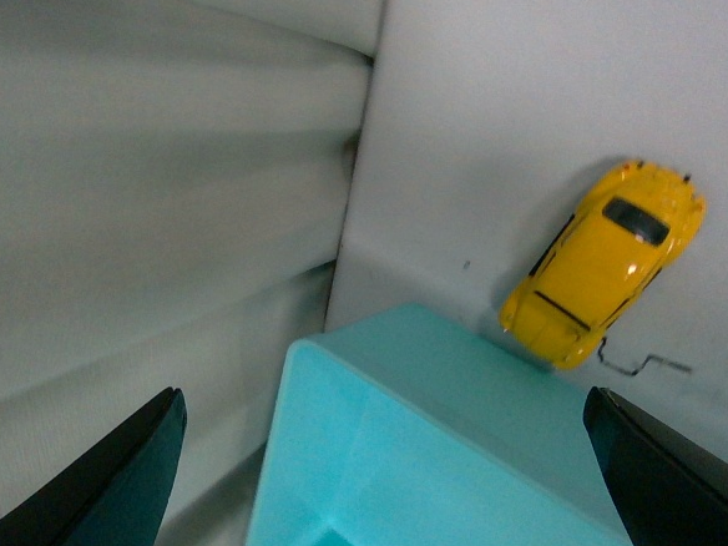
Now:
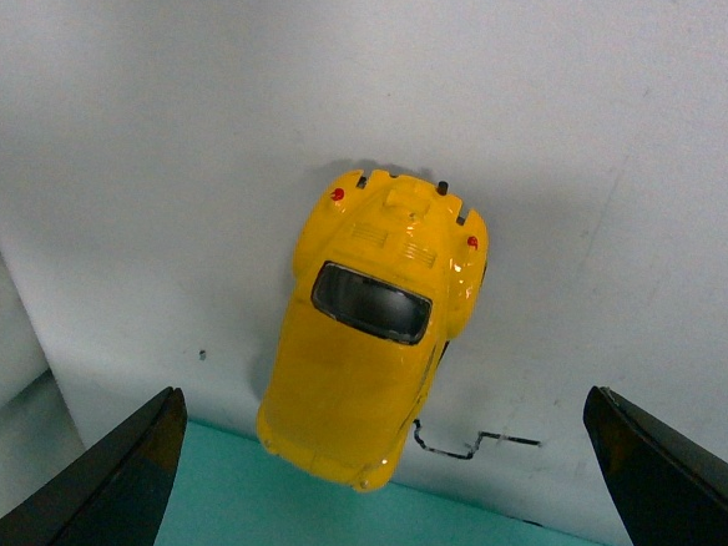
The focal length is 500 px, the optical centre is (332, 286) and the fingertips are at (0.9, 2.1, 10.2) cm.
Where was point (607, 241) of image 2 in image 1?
out of view
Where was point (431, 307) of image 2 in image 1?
[669, 232]
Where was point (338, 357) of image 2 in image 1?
[607, 243]
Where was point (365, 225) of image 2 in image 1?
[641, 183]
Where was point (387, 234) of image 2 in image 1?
[653, 190]
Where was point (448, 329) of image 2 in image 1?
[667, 257]
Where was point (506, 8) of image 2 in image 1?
out of view
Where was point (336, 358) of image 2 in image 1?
[605, 243]
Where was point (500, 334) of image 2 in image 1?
[687, 285]
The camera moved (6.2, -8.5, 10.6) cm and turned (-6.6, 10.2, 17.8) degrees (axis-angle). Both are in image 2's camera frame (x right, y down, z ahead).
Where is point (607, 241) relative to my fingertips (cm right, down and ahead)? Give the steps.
Match in image 1: out of view, so can't triangulate
Depth by eye: about 12.0 cm
Right of the camera = (x - centre x) * depth / focal length = (607 - 332) * 12.0 / 500 = 6.6 cm
Down from the camera = (y - centre y) * depth / focal length = (241 - 286) * 12.0 / 500 = -1.1 cm
From the fingertips = (right, down, depth) - fingertips = (6.6, -1.1, 12.0) - (0.9, 2.1, 10.2) = (5.7, -3.2, 1.8) cm
Between the fingers? no
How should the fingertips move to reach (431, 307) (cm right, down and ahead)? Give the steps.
Match in image 1: (669, 232)
Lens distortion: small
With the camera's turn undone = (669, 232) rotated by (6.6, -10.2, -17.8) degrees = (523, 99)
Parallax in y = 99 - 307 = -208 px
Pixels from centre = 99 - 286 = -187 px
Depth = (focal length * move down - pixels from centre * move ahead) / parallax = (500 * (-8.5) - (-187) * 10.6) / (-208) = (-4250 - (-1982.2)) / (-208) = -2267.8 / (-208) = 10.9 cm
Right of the camera = (x - centre x) * depth / focal length = (431 - 332) * 10.9 / 500 = 2.2 cm
Down from the camera = (y - centre y) * depth / focal length = (307 - 286) * 10.9 / 500 = 0.5 cm
From the fingertips = (right, down, depth) - fingertips = (2.2, 0.5, 10.9) - (0.9, 2.1, 10.2) = (1.3, -1.6, 0.7) cm
Between the fingers? maybe
